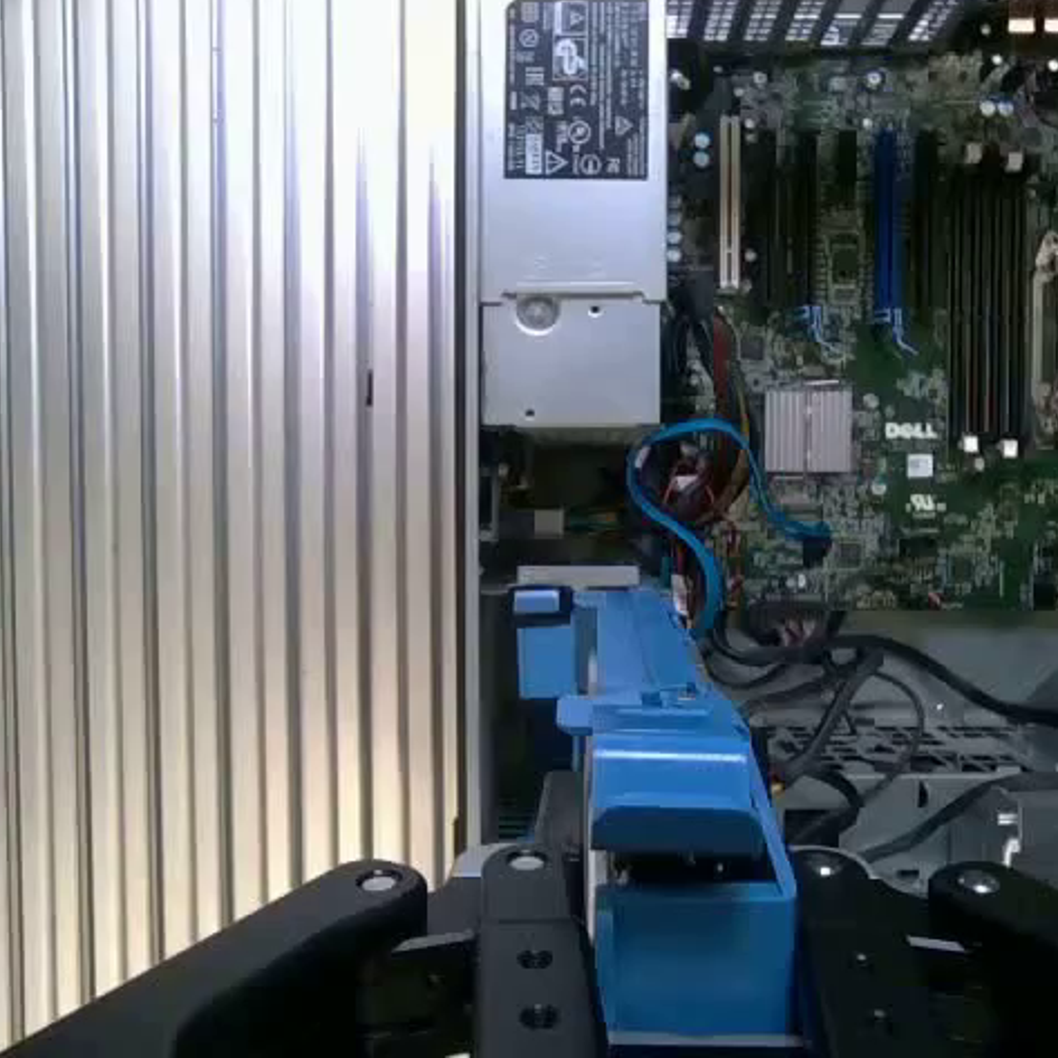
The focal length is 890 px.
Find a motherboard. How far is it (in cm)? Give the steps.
Position in the image: (976, 265)
Opposite edges: (977, 54), (977, 605)
Size in pixels = 605 − 54 = 551 px
Actual size ≈ 27.7 cm
Depth = focal length × actual size / size in pixels = 890 × 27.7 / 551 = 44.7 cm
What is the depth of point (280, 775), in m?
0.465
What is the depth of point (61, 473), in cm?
45.9
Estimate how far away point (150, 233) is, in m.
0.457
